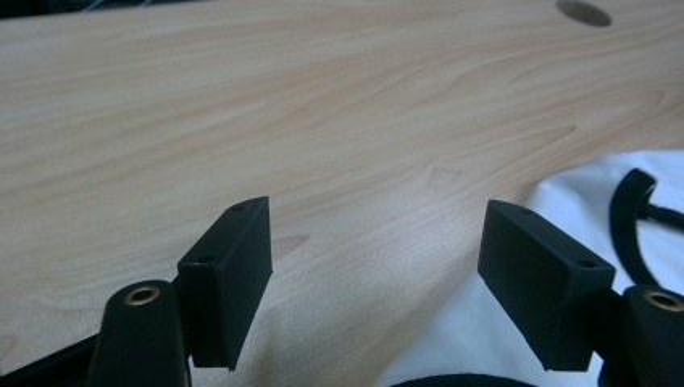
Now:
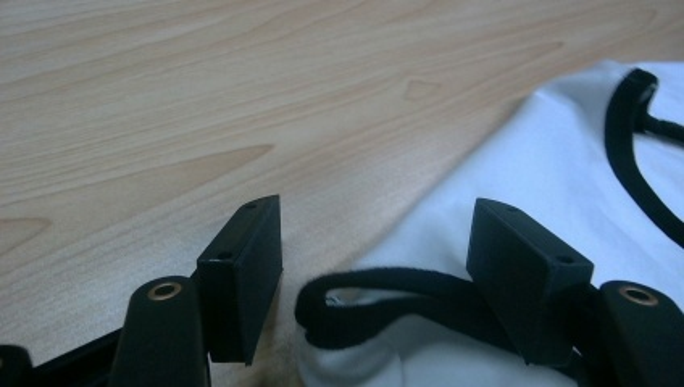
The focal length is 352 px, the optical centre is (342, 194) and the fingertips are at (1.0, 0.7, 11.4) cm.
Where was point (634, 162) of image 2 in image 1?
[638, 252]
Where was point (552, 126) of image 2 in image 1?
[561, 217]
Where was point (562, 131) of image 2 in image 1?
[570, 222]
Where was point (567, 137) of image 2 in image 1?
[575, 230]
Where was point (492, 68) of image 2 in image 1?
[510, 154]
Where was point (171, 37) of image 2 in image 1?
[216, 124]
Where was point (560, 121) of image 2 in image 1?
[568, 214]
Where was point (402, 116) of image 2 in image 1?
[427, 205]
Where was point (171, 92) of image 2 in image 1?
[216, 180]
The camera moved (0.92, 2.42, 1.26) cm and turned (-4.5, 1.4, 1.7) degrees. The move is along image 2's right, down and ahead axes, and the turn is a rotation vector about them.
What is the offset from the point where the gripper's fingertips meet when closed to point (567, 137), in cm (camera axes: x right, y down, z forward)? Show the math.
Same point in image 1: (575, 230)
Lens distortion: small
Without the rotation = (575, 230) rotated by (4.5, -1.4, -1.7) degrees = (562, 195)
Shift in y = 195 − 137 = 58 px
Pixels from centre = 195 − 194 = 1 px
Depth = (focal length × move down − pixels from centre × move ahead) / shift = (352 × 2.42 − 1 × 1.26) / 58 = (851.84 − 1.26) / 58 = 850.58 / 58 = 14.7 cm
Right of the camera = (x − centre x) × depth / focal length = (567 − 342) × 14.7 / 352 = 9.4 cm
Down from the camera = (y − centre y) × depth / focal length = (137 − 194) × 14.7 / 352 = -2.4 cm
From the fingertips = (right, down, depth) − fingertips = (9.4, -2.4, 14.7) − (1.0, 0.7, 11.4) = (8.4, -3.1, 3.3) cm
Would closing now pinch that exact spot? no
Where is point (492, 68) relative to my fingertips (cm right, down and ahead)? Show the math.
Same point in image 1: (510, 154)
Lens distortion: small
Without the rotation = (510, 154) rotated by (4.5, -1.4, -1.7) degrees = (500, 121)
Shift in y = 121 − 68 = 53 px
Pixels from centre = 121 − 194 = -73 px
Depth = (focal length × move down − pixels from centre × move ahead) / shift = (352 × 2.42 − (-73) × 1.26) / 53 = (851.84 − (-91.98)) / 53 = 943.82 / 53 = 17.8 cm
Right of the camera = (x − centre x) × depth / focal length = (492 − 342) × 17.8 / 352 = 7.6 cm
Down from the camera = (y − centre y) × depth / focal length = (68 − 194) × 17.8 / 352 = -6.4 cm
From the fingertips = (right, down, depth) − fingertips = (7.6, -6.4, 17.8) − (1.0, 0.7, 11.4) = (6.6, -7.1, 6.4) cm
Would closing now pinch that exact spot? no
